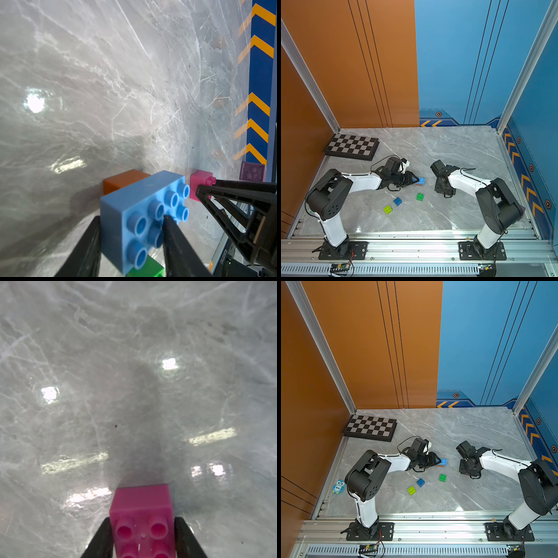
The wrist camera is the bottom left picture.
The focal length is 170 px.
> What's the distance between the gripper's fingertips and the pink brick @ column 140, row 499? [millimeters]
About 17 mm
